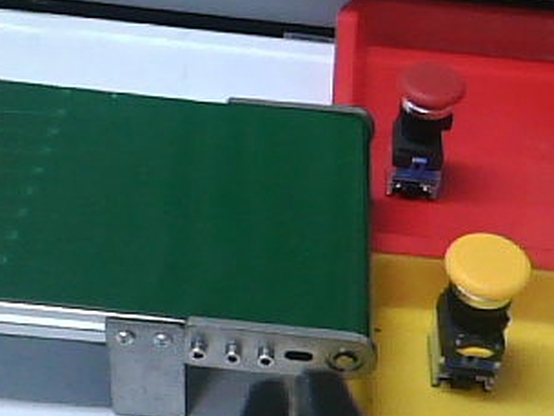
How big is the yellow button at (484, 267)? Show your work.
True size ≈ 3.7 cm
Edges: (445, 267), (531, 267)
Apparent size = 531 − 445 = 86 px
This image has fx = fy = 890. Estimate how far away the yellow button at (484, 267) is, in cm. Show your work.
Distance = focal length × true size / apparent size = 890 × 3.7 / 86 = 38.3 cm
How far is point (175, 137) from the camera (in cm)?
45.5
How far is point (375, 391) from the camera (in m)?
0.431
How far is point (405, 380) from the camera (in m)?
0.438
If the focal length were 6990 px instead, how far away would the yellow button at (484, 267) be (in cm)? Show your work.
Distance = focal length × true size / apparent size = 6990 × 3.7 / 86 = 300.7 cm
